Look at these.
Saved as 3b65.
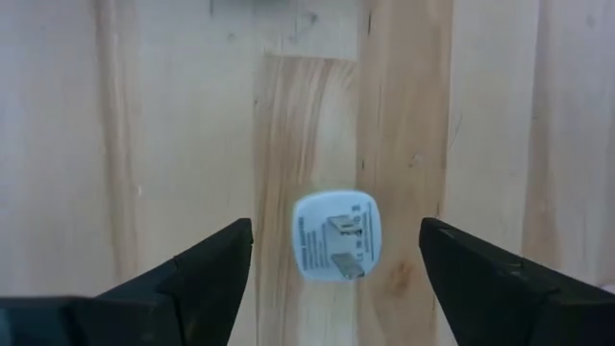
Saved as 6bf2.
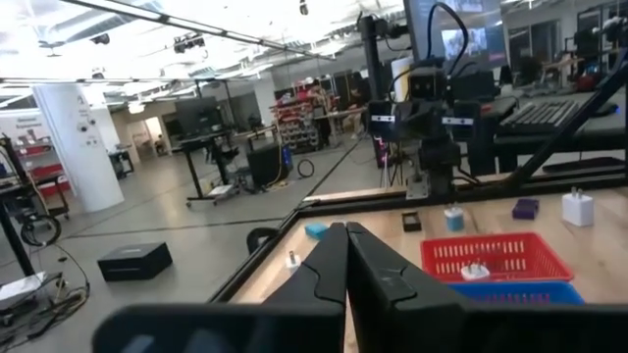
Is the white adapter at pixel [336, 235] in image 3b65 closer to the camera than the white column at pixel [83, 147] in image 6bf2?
Yes.
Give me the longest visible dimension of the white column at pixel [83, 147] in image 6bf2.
1.903 meters.
